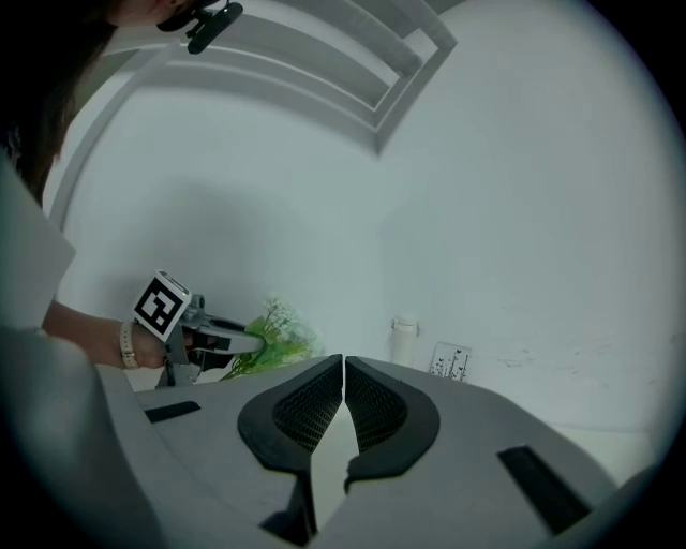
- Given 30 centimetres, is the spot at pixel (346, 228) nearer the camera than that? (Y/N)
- N
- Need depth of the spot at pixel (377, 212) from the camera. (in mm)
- That's 571 millimetres.
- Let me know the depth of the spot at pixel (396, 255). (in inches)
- The depth is 20 inches.
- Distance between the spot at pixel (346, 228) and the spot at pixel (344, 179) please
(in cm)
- 17 centimetres or so.
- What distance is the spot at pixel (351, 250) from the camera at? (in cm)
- Close to 49 centimetres.
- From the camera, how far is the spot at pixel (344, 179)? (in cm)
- Roughly 49 centimetres from the viewpoint.
